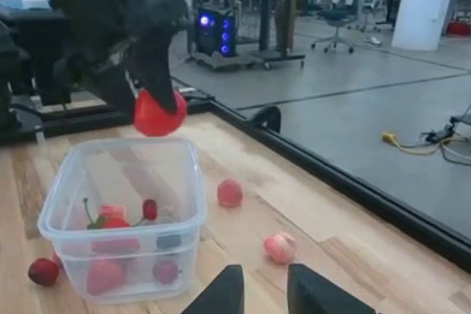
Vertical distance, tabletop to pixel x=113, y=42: 7 in
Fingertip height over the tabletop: 7 in
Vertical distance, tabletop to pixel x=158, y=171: 2 in
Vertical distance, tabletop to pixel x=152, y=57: 7 in
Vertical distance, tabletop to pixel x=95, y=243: 3 in
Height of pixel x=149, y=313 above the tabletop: 0 in
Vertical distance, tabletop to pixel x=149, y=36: 7 in
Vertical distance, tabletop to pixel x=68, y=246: 3 in
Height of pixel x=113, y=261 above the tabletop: 2 in
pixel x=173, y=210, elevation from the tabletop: 0 in
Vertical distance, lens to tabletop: 10 in
